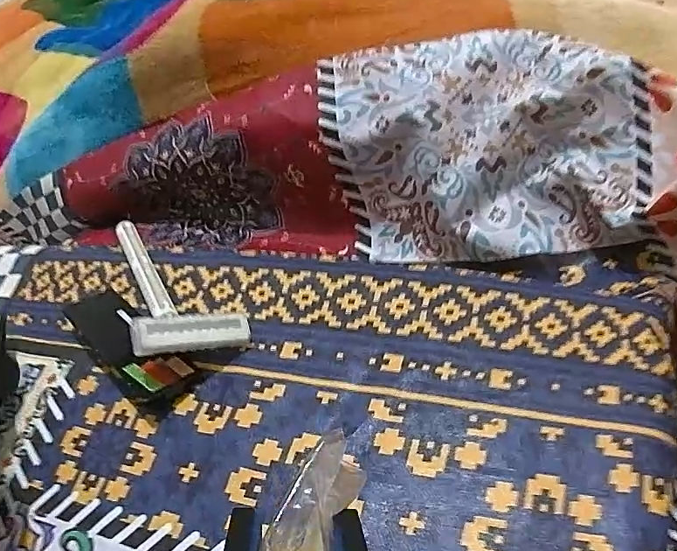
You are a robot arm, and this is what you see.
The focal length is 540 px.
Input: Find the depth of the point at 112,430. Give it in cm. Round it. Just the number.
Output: 17
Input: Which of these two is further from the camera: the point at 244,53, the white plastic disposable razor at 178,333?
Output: point at 244,53
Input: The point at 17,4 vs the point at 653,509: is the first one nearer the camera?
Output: Nope
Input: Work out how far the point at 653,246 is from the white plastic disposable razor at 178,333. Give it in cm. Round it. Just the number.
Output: 21
